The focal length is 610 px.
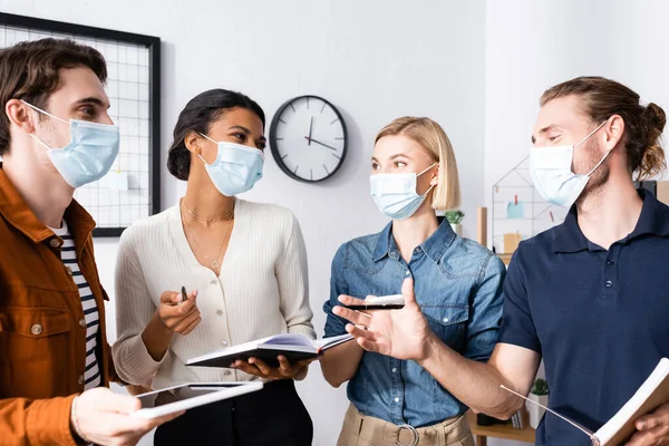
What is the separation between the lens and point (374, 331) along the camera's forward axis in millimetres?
1403

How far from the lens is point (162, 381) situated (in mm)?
1646

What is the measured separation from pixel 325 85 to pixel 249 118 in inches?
54.1

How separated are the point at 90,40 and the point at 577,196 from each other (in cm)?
205

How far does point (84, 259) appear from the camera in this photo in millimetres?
1380

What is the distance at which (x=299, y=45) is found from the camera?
3.04 meters

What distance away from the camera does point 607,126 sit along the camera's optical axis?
1487mm

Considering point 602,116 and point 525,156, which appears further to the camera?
point 525,156

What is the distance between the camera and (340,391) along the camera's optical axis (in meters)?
3.16

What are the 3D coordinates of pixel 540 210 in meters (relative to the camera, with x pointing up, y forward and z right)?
(0.07, 3.25, 1.09)

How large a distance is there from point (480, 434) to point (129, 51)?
232 cm

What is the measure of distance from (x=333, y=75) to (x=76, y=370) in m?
2.27

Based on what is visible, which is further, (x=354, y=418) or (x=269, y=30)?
(x=269, y=30)

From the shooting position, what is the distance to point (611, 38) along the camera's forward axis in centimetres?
282

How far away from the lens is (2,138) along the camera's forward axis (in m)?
1.26

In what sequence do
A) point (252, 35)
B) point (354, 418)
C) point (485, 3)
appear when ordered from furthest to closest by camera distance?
point (485, 3) > point (252, 35) > point (354, 418)

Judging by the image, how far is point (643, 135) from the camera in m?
1.52

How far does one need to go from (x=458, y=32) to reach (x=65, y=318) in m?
2.92

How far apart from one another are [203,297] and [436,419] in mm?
692

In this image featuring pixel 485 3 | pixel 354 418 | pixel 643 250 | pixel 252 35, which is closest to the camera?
pixel 643 250

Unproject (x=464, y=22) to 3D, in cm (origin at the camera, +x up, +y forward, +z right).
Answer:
(115, 351, 75)

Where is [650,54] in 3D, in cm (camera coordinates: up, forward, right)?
(73, 262, 136)
